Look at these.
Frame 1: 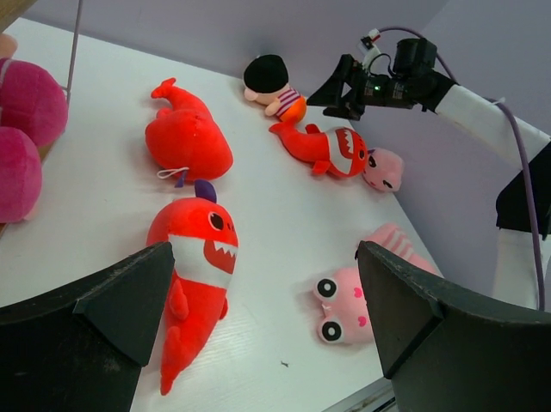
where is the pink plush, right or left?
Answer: left
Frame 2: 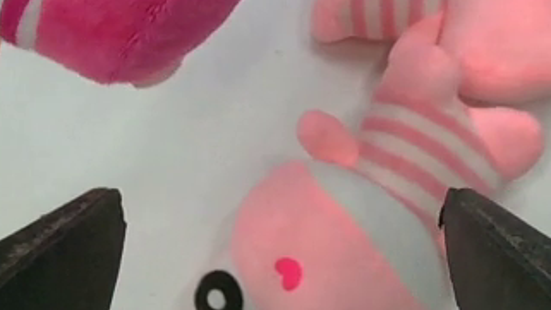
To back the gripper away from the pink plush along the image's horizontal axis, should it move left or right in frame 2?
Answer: left
